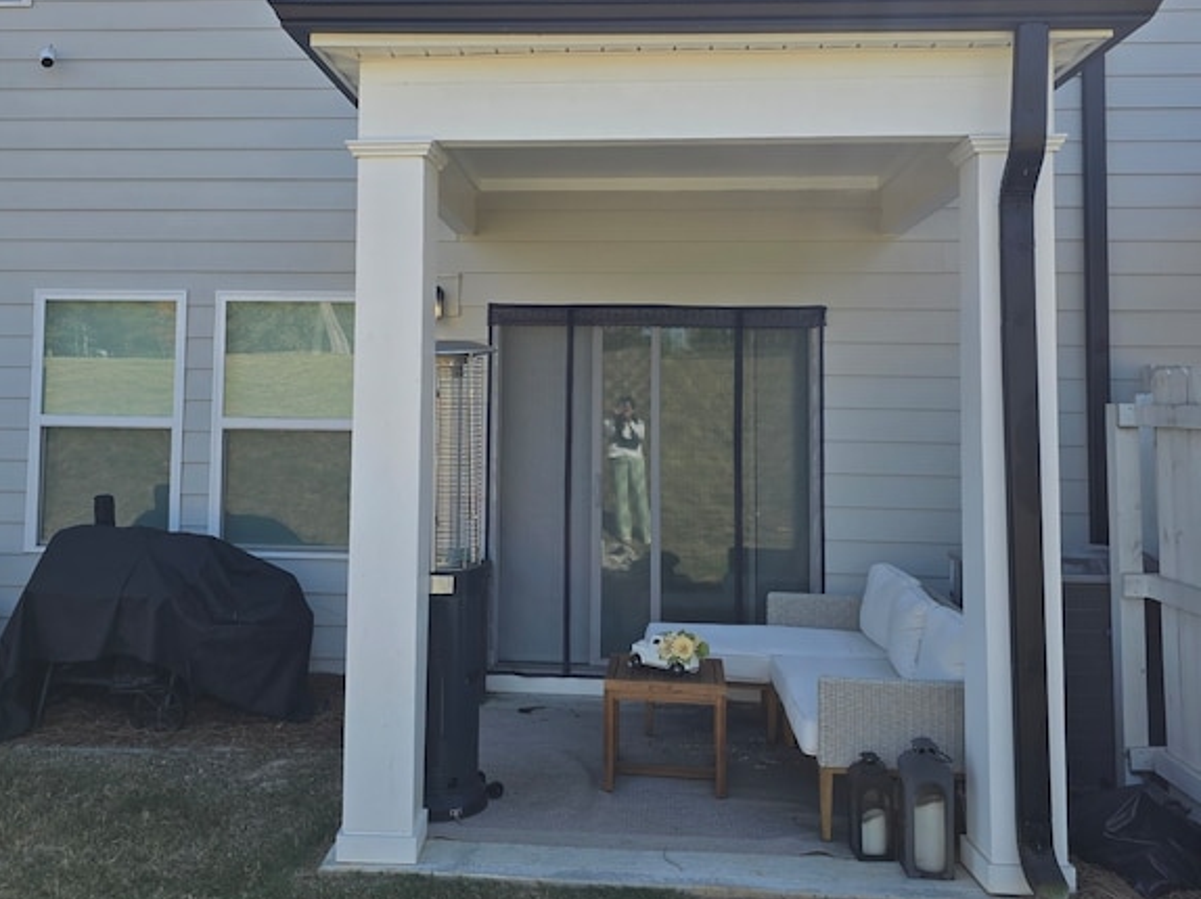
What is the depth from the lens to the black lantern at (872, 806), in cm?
410.9
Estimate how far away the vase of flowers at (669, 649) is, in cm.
497.3
